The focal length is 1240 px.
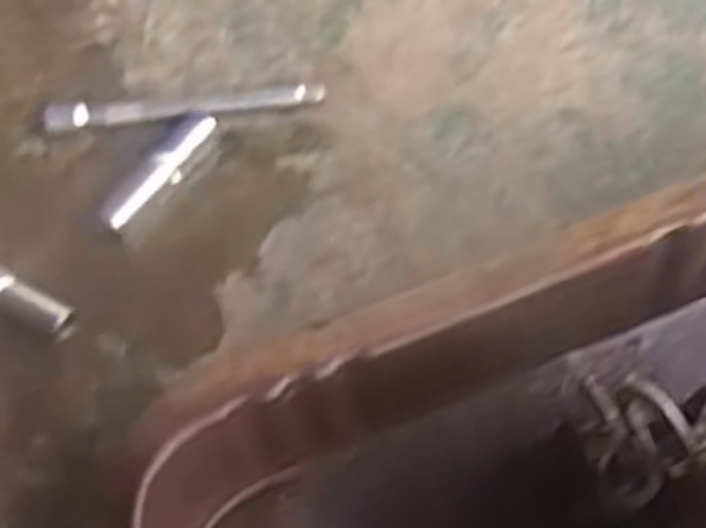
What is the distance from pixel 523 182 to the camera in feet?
2.229

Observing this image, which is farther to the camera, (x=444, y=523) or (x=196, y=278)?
(x=196, y=278)

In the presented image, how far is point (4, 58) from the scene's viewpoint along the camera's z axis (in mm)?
716

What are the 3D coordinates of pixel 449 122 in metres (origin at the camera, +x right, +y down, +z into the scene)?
(0.054, -0.079, 0.696)

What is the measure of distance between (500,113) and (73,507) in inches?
12.32

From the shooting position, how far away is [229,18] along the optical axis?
723 mm

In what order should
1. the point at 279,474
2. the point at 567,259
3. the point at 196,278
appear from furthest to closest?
the point at 196,278 → the point at 279,474 → the point at 567,259

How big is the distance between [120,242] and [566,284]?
0.250m

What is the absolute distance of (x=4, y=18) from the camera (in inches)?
28.67

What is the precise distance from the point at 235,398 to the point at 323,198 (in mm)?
180

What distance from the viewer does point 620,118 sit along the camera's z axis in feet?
2.275

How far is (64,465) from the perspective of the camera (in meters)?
0.617

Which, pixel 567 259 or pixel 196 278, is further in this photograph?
pixel 196 278

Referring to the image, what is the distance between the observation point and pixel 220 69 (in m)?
0.711

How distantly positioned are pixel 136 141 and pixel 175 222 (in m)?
0.052

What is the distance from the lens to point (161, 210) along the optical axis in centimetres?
67.6

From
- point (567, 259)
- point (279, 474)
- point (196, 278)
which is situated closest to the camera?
point (567, 259)

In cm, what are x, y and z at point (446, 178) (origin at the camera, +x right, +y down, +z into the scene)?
(5.1, -4.7, 68.3)

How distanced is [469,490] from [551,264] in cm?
11.9

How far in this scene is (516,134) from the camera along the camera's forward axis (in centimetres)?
69.2

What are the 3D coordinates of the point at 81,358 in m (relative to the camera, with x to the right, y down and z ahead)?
(-0.139, 0.049, 0.641)

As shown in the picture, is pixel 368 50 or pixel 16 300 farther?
pixel 368 50

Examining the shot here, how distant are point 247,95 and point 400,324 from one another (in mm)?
215
